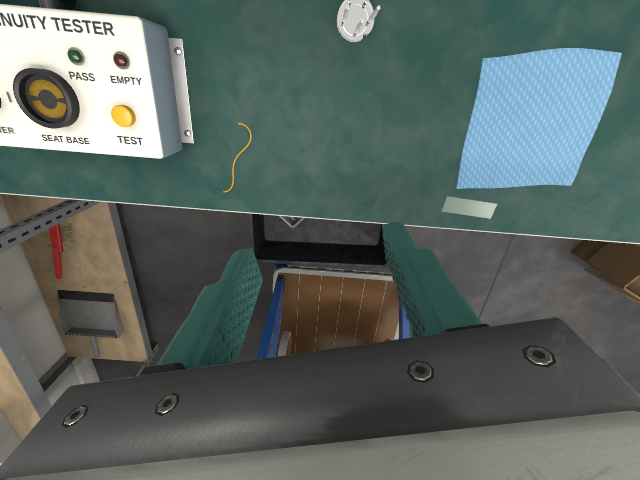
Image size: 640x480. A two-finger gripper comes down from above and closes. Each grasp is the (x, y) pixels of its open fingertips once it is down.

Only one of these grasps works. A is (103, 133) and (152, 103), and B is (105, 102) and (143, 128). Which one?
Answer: A

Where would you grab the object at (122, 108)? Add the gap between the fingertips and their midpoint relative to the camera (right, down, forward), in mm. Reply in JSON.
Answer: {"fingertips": [[115, 92], [133, 137]], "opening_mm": 43, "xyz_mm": [-201, -128, 309]}

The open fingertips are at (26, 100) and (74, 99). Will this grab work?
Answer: No

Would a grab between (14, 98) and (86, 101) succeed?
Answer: Yes

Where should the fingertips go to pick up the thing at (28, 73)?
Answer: [[32, 56], [66, 138]]

